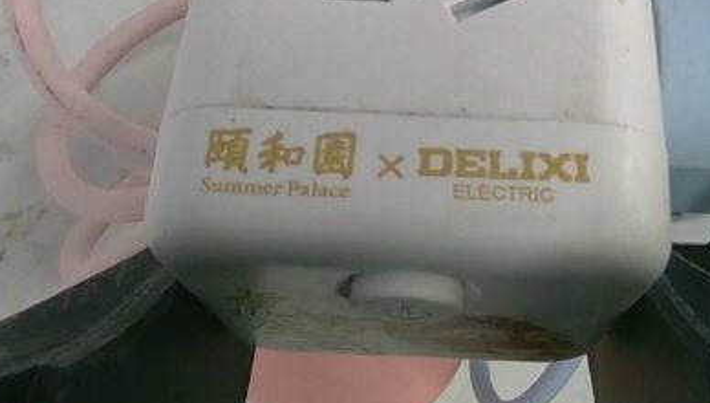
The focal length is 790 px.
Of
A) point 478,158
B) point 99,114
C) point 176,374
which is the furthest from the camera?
point 99,114

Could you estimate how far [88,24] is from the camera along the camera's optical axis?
9.79 inches

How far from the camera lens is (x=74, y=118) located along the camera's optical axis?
0.174 meters

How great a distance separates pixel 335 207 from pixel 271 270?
0.011 metres

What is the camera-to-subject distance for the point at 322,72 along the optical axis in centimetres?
8.4

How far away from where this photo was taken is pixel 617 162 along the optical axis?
7.8 centimetres

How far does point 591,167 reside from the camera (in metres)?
0.078

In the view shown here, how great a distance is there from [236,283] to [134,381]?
0.052 ft

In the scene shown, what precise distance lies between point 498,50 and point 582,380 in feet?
0.997

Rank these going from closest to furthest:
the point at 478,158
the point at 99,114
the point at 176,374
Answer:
the point at 478,158 < the point at 176,374 < the point at 99,114

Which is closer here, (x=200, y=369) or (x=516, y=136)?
(x=516, y=136)

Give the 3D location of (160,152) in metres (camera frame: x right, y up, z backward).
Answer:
(-0.020, 0.005, -0.086)

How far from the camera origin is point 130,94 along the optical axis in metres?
0.256

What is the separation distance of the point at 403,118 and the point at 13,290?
0.637 feet

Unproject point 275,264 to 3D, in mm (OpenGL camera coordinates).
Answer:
(-8, -6, -85)

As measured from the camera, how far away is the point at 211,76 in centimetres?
8.6

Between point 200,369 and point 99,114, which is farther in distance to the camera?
point 99,114

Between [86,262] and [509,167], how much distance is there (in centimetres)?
19.9

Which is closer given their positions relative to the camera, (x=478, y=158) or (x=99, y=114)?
(x=478, y=158)

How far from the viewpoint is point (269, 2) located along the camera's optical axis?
0.088 m

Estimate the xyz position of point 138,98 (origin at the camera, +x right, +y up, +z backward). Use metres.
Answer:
(-0.067, 0.033, -0.257)

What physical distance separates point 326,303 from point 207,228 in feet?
0.071

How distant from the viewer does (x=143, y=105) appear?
0.846 ft
